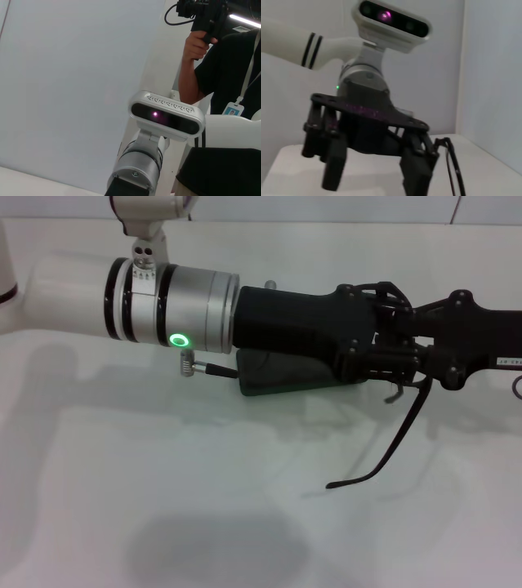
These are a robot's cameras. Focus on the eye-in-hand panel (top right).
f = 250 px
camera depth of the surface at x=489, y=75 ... 68.1 cm.
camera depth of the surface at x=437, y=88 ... 83.1 cm.
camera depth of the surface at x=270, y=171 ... 57.9 cm.
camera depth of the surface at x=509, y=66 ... 60.7 cm.
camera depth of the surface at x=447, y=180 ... 54.3 cm.
